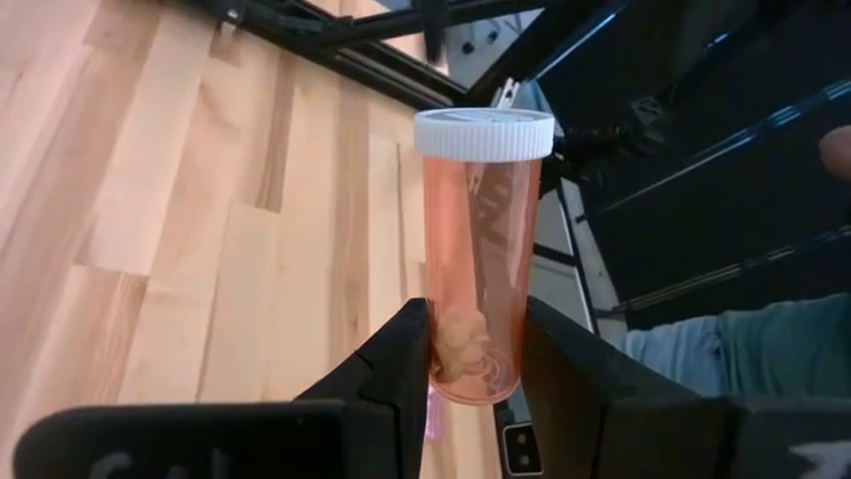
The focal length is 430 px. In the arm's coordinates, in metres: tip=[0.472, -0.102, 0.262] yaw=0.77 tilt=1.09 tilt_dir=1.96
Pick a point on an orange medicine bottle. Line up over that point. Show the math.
Orange medicine bottle: pixel (475, 253)
Spot straight below the gripper: (219, 456)
Error right in the image ≈ -0.020 m, ignoring height (the point only appears right of the landing spot because of the viewpoint)
Error up in the image ≈ -0.002 m
Image right, in the arm's axes = (cos(yaw), sin(yaw)) = (cos(0.77), sin(0.77)) = (0.718, 0.696)
Image up, in the arm's axes = (-sin(yaw), cos(yaw)) = (-0.696, 0.718)
Move = error right × image right + error up × image up = -0.020 × (0.718, 0.696) + (-0.002) × (-0.696, 0.718) = (-0.013, -0.015) m
New position = tip + move = (0.472, -0.102) + (-0.013, -0.015) = (0.459, -0.117) m
Length of the move = √((-0.013)² + (-0.015)²) = 0.01985 m
Lined up before the move (within 0.02 m)? 0.01985 < 0.02, so yes
